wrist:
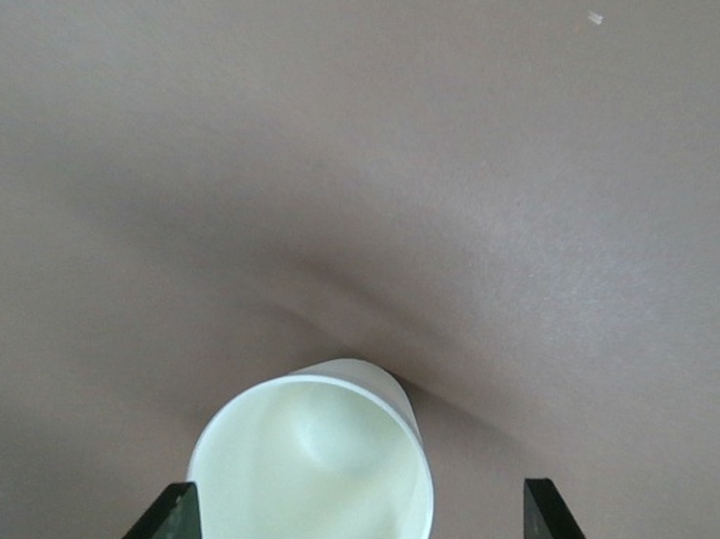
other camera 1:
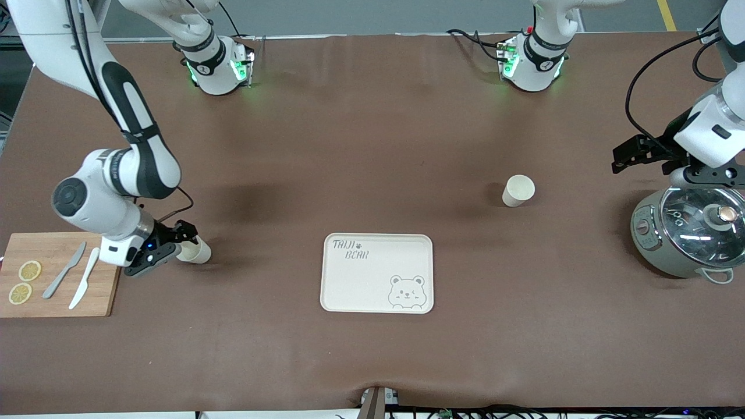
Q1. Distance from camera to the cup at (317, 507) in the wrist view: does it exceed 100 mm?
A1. yep

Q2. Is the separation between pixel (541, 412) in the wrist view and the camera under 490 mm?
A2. yep

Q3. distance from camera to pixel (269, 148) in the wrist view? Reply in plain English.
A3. Around 241 mm.

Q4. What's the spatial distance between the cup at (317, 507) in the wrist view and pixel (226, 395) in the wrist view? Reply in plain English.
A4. 68 mm

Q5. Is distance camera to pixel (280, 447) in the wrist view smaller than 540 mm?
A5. yep

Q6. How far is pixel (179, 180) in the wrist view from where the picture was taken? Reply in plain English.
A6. I'd say 247 mm.

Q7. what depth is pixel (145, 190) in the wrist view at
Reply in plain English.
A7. Roughly 250 mm.

